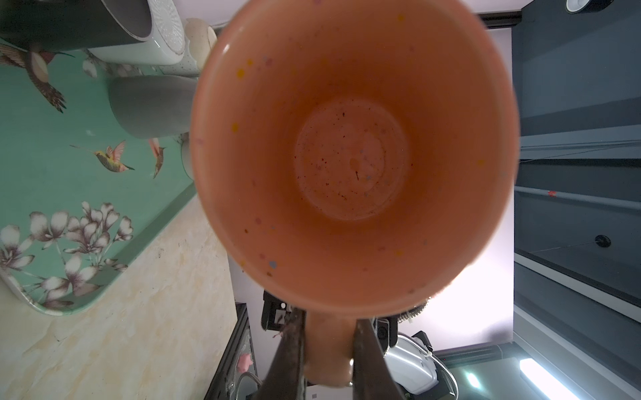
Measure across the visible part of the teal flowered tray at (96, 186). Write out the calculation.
Real size ≈ 26.3 cm
Edge pixels: (97, 59), (97, 298)
Size in pixels = 298 - 59 = 239 px
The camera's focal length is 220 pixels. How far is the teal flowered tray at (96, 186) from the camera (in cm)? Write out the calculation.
Distance from the camera = focal length × real size / size in pixels = 220 × 26.3 / 239 = 24.2 cm
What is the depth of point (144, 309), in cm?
31.3
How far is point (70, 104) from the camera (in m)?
0.237
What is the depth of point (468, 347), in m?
0.798
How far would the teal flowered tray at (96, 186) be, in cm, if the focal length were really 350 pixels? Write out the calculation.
Distance from the camera = focal length × real size / size in pixels = 350 × 26.3 / 239 = 38.5 cm
